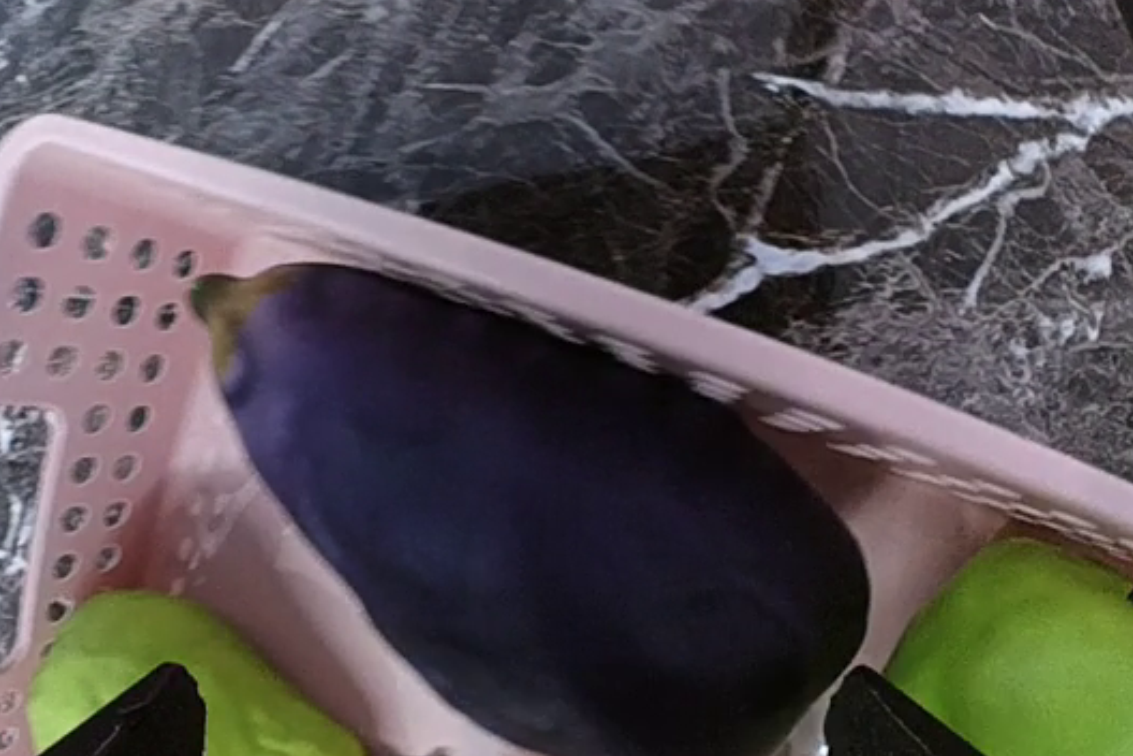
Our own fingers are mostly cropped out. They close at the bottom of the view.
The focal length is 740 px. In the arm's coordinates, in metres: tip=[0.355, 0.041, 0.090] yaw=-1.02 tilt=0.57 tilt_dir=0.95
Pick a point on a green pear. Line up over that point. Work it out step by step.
Green pear: at (245, 716)
Where the gripper would land: (541, 681)
Error right in the image ≈ -0.081 m
Error up in the image ≈ -0.033 m
Image right, in the arm's axes = (cos(yaw), sin(yaw)) = (cos(-1.02), sin(-1.02)) = (0.523, -0.852)
Image up, in the arm's axes = (-sin(yaw), cos(yaw)) = (0.852, 0.523)
Move = error right × image right + error up × image up = -0.081 × (0.523, -0.852) + (-0.033) × (0.852, 0.523) = (-0.070, 0.052) m
Goal = tip + move = (0.355, 0.041) + (-0.070, 0.052) = (0.285, 0.093) m
Length of the move = √((-0.070)² + 0.052²) = 0.087 m
Lined up to begin with (within 0.02 m)? 0.087 ≥ 0.02, so no
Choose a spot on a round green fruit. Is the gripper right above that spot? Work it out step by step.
Round green fruit: at (1050, 660)
Where the gripper would land: (541, 681)
Error right in the image ≈ 0.082 m
Error up in the image ≈ 0.002 m
Image right, in the arm's axes = (cos(yaw), sin(yaw)) = (cos(-1.02), sin(-1.02)) = (0.523, -0.852)
Image up, in the arm's axes = (-sin(yaw), cos(yaw)) = (0.852, 0.523)
Move = error right × image right + error up × image up = 0.082 × (0.523, -0.852) + 0.002 × (0.852, 0.523) = (0.045, -0.069) m
Goal = tip + move = (0.355, 0.041) + (0.045, -0.069) = (0.400, -0.028) m
Length of the move = √(0.045² + (-0.069)²) = 0.082 m
Lined up (within 0.02 m)? 0.082 ≥ 0.02, so no
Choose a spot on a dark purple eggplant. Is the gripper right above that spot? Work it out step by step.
Dark purple eggplant: at (535, 518)
Where the gripper would land: (541, 681)
Error right in the image ≈ -0.001 m
Error up in the image ≈ 0.027 m
Image right, in the arm's axes = (cos(yaw), sin(yaw)) = (cos(-1.02), sin(-1.02)) = (0.523, -0.852)
Image up, in the arm's axes = (-sin(yaw), cos(yaw)) = (0.852, 0.523)
Move = error right × image right + error up × image up = -0.001 × (0.523, -0.852) + 0.027 × (0.852, 0.523) = (0.022, 0.015) m
Goal = tip + move = (0.355, 0.041) + (0.022, 0.015) = (0.377, 0.056) m
Length of the move = √(0.022² + 0.015²) = 0.027 m
Lined up (within 0.02 m)? 0.027 ≥ 0.02, so no
